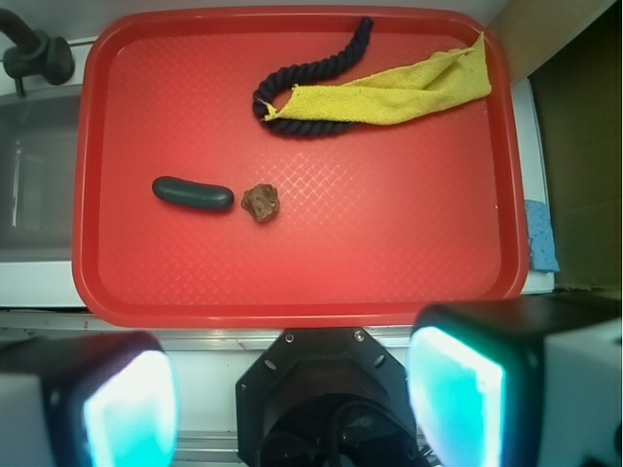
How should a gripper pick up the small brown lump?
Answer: Pinch it gently from opposite sides
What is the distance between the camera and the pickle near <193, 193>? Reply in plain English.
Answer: Depth: 10.8 inches.
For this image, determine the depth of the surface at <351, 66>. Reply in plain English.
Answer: About 11.9 inches from the camera.
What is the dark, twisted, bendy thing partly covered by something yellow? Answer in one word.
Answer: Rope
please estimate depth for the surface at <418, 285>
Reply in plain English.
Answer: 11.5 inches, roughly.
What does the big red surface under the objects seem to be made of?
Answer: Hard plastic
